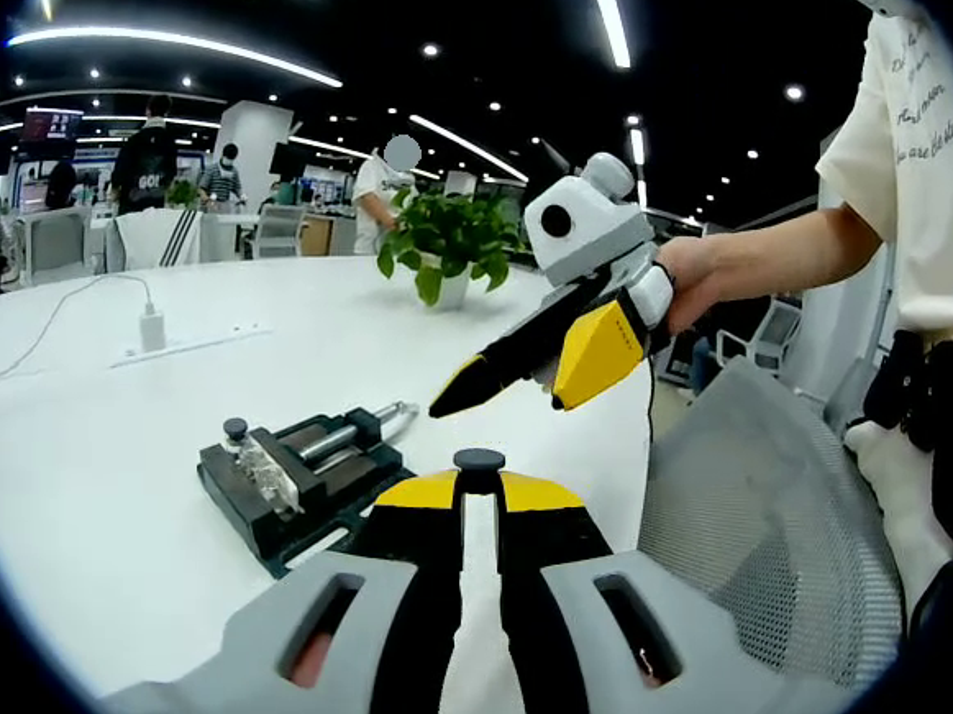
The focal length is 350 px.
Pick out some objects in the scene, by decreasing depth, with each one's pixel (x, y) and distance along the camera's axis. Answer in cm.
white office chair: [279, 228], 268.4 cm
green potted plant: [448, 242], 74.7 cm

